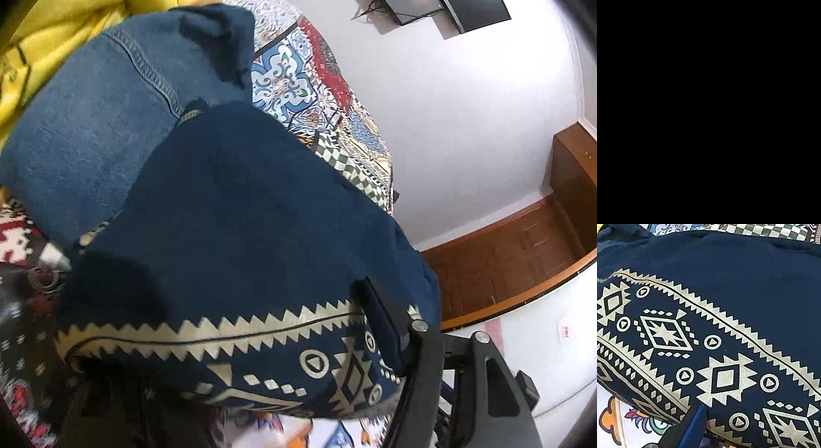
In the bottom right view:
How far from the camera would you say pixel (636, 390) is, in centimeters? I'd say 13.9 centimeters.
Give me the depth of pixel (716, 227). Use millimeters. It's roughly 365 millimeters from the lens.
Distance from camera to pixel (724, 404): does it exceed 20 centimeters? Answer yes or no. No.
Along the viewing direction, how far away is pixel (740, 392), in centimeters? 11.9 centimeters from the camera.
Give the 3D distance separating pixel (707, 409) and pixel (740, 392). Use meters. Around 0.022 meters.
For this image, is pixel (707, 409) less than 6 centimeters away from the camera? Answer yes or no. No.
